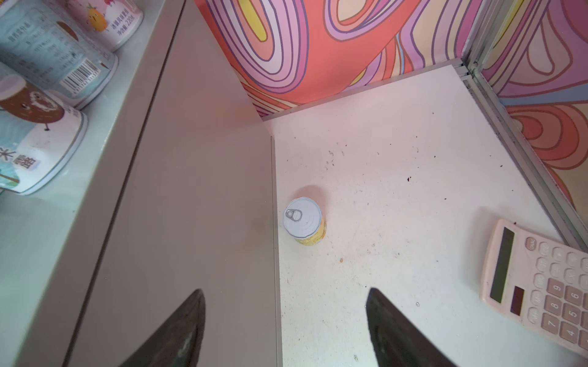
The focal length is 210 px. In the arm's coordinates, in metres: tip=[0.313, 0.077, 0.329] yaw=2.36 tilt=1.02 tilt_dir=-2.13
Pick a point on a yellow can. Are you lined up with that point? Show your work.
Yellow can: pixel (305, 224)
Where the gripper would land, going straight down: (341, 303)
Error right in the picture ≈ -0.043 m
Error up in the picture ≈ 0.119 m
Picture right, in the arm's axes = (cos(yaw), sin(yaw)) = (cos(2.36), sin(2.36)) = (-0.710, 0.704)
Picture up, in the arm's axes = (-sin(yaw), cos(yaw)) = (-0.704, -0.710)
Move = error right × picture right + error up × picture up = -0.043 × (-0.710, 0.704) + 0.119 × (-0.704, -0.710) = (-0.053, -0.115) m
New position = tip + move = (0.313, 0.077) + (-0.053, -0.115) = (0.260, -0.038) m
Length of the move = √((-0.053)² + (-0.115)²) = 0.127 m
Lined up (within 0.02 m)? 0.127 ≥ 0.02, so no
